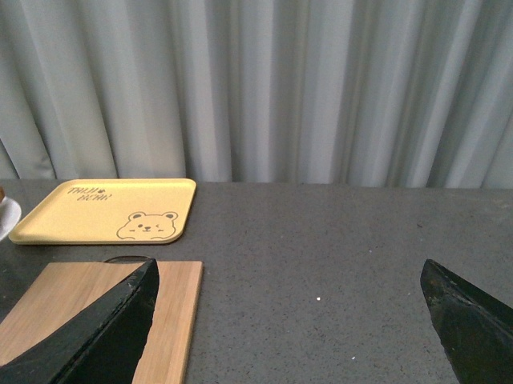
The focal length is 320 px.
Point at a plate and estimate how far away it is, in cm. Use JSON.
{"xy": [91, 211], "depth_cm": 63.8}
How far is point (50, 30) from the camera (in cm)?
56.8
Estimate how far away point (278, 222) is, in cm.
60.8
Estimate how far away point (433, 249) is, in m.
0.54
